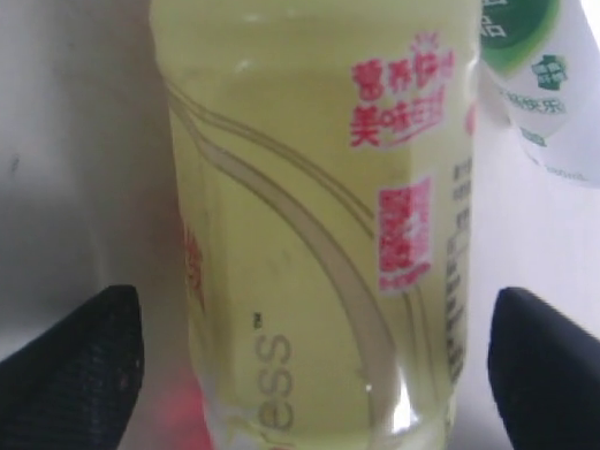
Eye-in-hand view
How far is the bottle seen at (318,47) from the fingertips, broken down into sideways, up-down and forward-back in metres? A rough figure will do. Answer: 0.00 left, 0.06 up, 0.01 back
